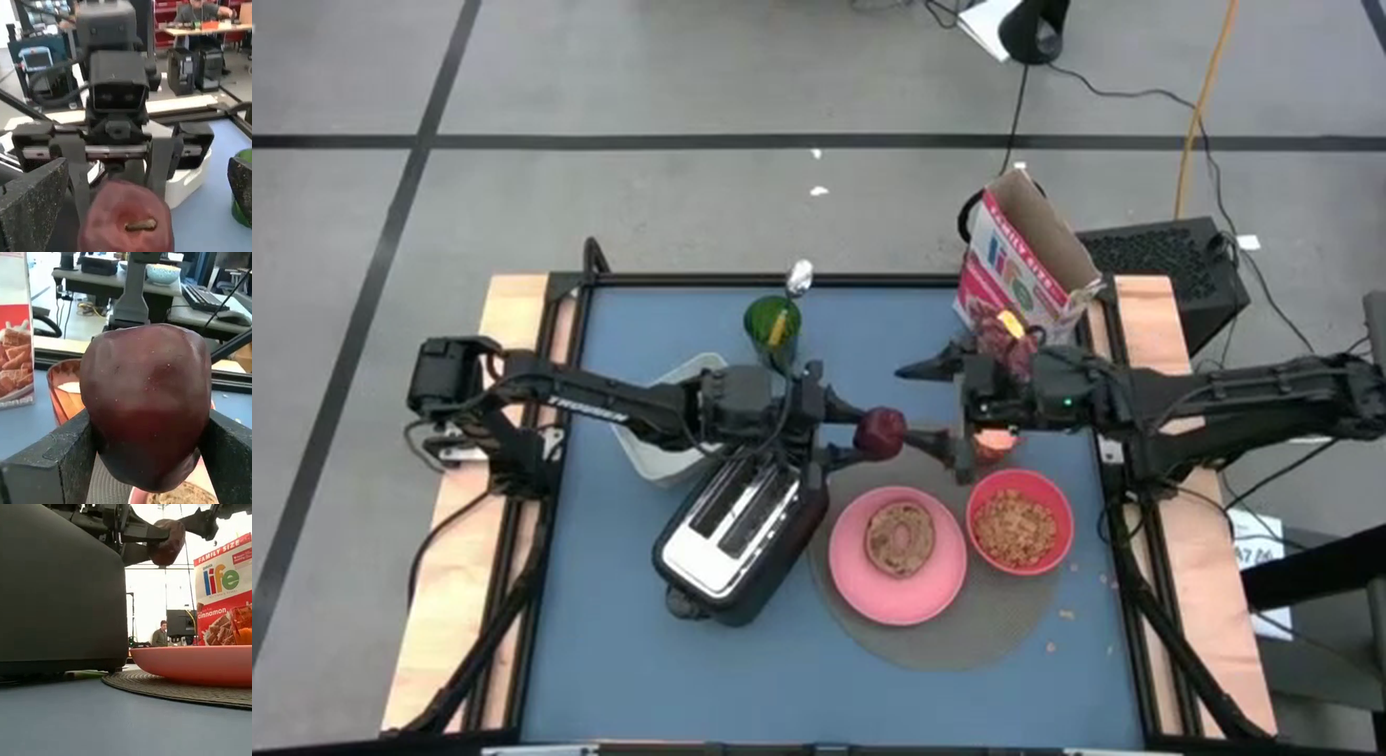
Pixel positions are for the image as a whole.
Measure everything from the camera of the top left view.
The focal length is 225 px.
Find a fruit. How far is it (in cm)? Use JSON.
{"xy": [124, 220], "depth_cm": 13.1}
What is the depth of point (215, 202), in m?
0.424
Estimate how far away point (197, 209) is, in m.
0.414
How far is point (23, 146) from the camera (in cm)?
20.4
